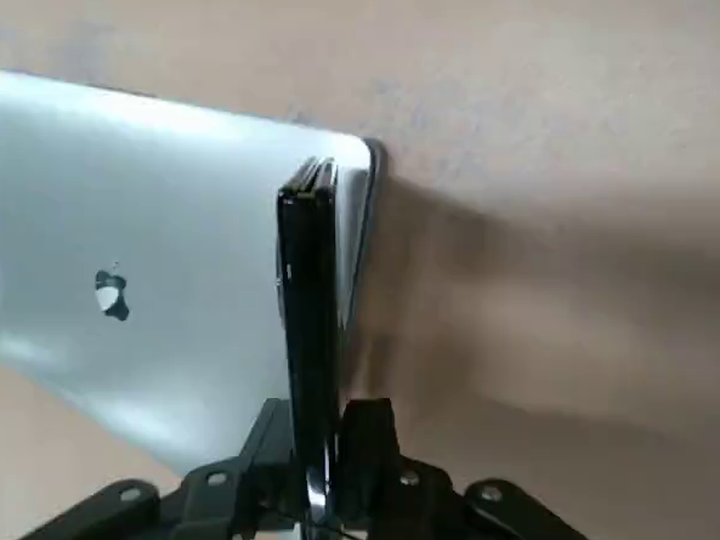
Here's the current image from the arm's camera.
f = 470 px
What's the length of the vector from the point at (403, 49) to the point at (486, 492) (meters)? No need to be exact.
0.15 m
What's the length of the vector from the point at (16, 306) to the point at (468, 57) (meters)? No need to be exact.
0.34 m
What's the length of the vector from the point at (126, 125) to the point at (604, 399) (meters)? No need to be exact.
0.25 m
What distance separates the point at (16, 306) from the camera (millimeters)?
325 mm
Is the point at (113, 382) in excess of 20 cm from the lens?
yes
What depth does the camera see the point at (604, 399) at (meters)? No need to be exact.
0.17 m
